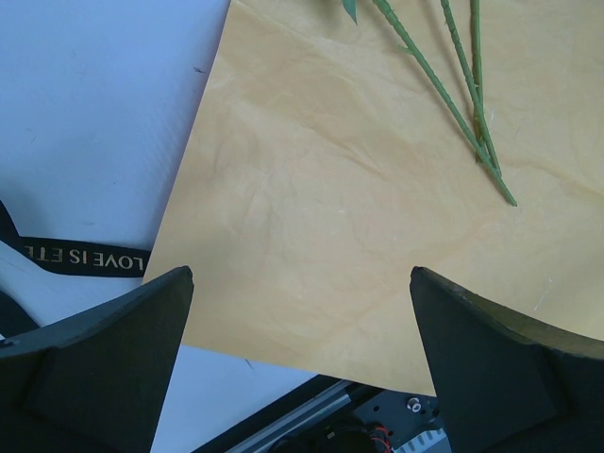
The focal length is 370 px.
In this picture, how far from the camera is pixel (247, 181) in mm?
269 mm.
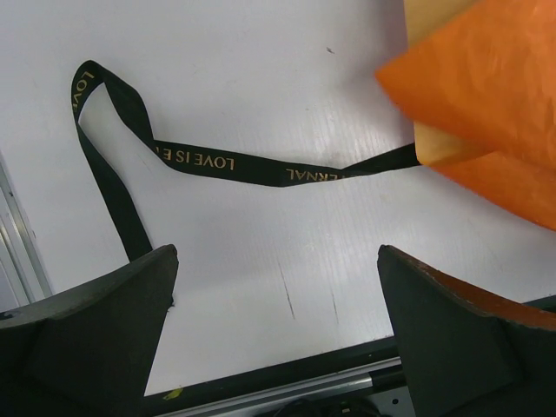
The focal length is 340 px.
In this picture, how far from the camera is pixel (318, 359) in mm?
329 mm.
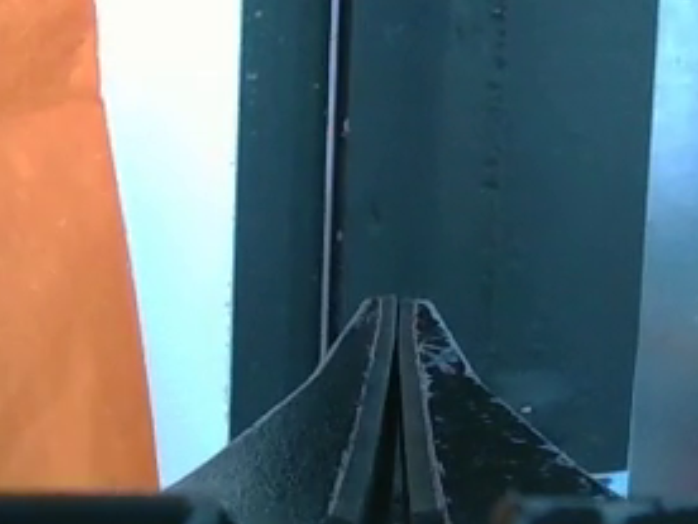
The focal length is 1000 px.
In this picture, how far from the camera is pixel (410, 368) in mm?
112 mm.
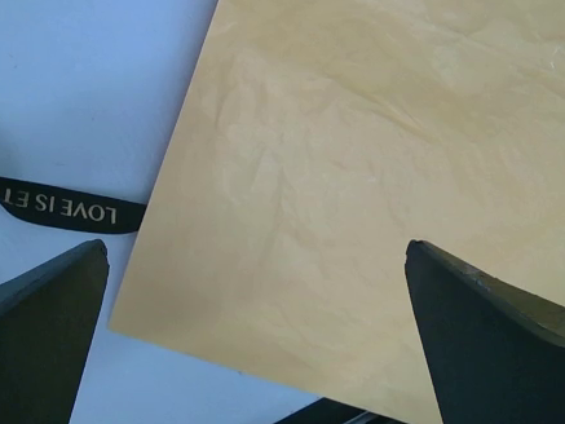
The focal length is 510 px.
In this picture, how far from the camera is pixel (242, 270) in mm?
318 mm.
